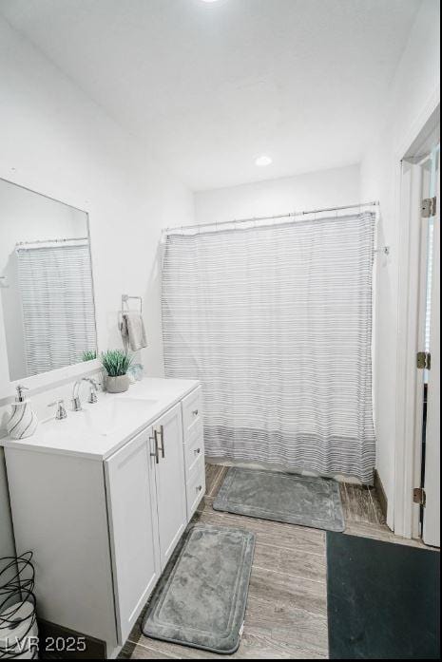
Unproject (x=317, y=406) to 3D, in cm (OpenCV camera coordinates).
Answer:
(71, 55, 218)

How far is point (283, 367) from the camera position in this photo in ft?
7.32

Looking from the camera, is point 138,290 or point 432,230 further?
point 138,290

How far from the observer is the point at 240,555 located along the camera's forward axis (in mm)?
1592

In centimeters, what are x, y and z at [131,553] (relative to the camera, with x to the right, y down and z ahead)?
(-35, 88, 118)

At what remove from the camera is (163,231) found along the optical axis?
2453 millimetres

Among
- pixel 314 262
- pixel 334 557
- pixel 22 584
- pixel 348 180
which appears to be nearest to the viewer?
pixel 334 557

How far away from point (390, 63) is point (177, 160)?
1.52m

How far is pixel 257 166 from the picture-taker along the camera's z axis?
2572 mm

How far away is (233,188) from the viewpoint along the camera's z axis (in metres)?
3.00

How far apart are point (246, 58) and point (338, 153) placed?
1.29 meters

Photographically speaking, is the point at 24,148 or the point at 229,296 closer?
the point at 24,148

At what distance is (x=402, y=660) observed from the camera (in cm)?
45

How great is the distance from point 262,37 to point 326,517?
2586 millimetres

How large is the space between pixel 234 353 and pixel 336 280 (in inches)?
36.3

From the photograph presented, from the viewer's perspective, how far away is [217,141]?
2.16m

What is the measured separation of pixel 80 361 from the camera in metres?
1.60

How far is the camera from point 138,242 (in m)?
2.16

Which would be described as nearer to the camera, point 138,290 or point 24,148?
point 24,148

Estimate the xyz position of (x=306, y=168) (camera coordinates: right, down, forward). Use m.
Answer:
(0.77, -1.46, 2.66)

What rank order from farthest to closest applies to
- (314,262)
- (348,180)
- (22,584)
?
(348,180), (314,262), (22,584)

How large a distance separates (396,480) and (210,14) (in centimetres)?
238

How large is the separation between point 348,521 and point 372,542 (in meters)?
1.39
